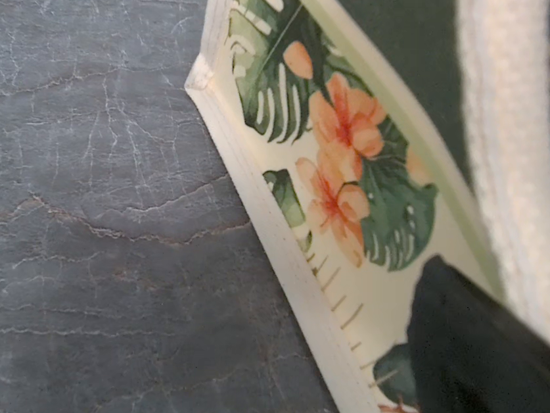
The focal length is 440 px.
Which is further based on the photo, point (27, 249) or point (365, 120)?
point (27, 249)

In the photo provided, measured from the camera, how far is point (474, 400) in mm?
93

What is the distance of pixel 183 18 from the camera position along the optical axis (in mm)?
258

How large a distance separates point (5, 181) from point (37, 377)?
93 mm

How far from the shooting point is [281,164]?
7.54 inches

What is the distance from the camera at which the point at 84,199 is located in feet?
0.662

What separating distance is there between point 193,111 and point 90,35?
0.084 m

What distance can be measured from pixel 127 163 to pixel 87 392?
4.00 inches

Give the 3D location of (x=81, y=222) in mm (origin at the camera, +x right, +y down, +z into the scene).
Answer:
(-92, 7, 197)

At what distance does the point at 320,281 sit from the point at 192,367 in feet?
0.202

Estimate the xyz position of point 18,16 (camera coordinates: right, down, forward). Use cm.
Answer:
(-16.1, -11.3, 24.5)

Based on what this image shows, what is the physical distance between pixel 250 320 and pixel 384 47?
11.7 cm

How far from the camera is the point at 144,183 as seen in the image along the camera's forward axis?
21.0 cm

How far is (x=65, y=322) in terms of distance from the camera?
0.174 meters

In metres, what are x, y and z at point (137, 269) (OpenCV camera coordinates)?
(-0.062, 0.027, 0.191)

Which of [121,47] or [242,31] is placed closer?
[242,31]

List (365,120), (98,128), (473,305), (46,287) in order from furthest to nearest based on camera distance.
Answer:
(98,128) > (46,287) > (365,120) > (473,305)

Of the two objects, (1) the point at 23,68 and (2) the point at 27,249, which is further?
(1) the point at 23,68

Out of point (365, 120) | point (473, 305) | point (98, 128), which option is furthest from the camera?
point (98, 128)

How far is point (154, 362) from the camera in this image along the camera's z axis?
0.175 m

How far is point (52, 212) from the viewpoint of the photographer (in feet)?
0.643

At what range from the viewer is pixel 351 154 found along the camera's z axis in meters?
0.150

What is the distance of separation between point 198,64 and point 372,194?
0.125 metres
